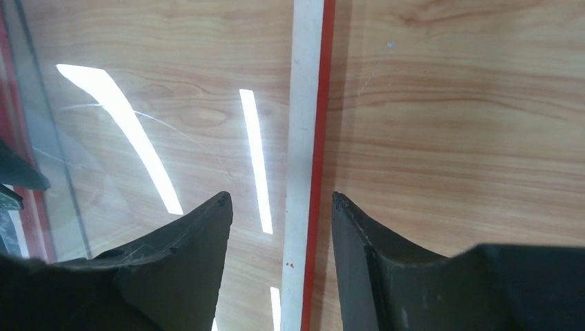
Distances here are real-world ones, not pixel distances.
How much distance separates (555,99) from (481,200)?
55 mm

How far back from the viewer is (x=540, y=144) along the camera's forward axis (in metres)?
0.134

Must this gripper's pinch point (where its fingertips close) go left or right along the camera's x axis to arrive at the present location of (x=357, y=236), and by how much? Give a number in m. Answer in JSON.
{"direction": "right", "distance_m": 0.026}

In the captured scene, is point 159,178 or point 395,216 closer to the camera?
point 395,216

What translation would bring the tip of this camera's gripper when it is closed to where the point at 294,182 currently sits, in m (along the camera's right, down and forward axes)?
(0.009, -0.007, 0.023)

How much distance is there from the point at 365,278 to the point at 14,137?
0.394 m

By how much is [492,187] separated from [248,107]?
5.78 inches

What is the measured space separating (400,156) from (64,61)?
11.86 inches

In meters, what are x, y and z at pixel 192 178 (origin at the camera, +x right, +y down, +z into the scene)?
(-0.077, 0.012, 0.235)

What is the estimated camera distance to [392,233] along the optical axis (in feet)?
0.302

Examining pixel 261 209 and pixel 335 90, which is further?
pixel 261 209

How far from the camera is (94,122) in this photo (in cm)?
27.1

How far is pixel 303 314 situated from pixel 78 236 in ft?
0.912

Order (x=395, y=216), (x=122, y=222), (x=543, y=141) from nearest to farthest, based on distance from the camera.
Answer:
(x=543, y=141), (x=395, y=216), (x=122, y=222)

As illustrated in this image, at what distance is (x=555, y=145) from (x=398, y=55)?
0.082 m

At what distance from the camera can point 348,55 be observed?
6.34 inches

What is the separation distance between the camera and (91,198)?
304 mm

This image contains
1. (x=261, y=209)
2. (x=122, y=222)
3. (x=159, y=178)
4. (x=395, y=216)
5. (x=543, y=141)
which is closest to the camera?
(x=543, y=141)

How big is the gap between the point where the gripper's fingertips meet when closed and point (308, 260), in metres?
0.062

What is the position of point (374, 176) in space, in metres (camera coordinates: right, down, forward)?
(0.049, 0.007, 0.171)

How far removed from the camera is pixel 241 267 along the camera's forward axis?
0.235m

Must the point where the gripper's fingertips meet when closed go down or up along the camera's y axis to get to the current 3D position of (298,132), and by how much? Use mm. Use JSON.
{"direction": "up", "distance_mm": 35}

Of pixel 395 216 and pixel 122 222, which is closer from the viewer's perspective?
pixel 395 216

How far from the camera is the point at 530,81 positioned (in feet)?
0.428

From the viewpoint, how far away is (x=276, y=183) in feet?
0.662

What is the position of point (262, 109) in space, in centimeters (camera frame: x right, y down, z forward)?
(-1.8, -3.5, 19.3)

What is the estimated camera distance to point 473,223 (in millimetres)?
154
